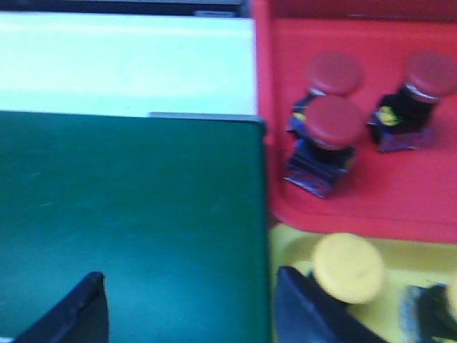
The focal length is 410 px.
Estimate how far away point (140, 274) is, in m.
0.23
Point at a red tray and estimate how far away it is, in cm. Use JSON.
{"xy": [399, 194], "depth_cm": 32.0}
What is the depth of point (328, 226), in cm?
27.8
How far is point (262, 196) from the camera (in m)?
0.25
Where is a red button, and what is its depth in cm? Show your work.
Pixel: (334, 72)
Opposite edges: (307, 73), (361, 73)
Span in pixels = 361 - 307 = 54 px
Physical span: about 3.6 cm
Distance = focal length * physical span / span in pixels = 410 * 3.6 / 54 = 27.3 cm
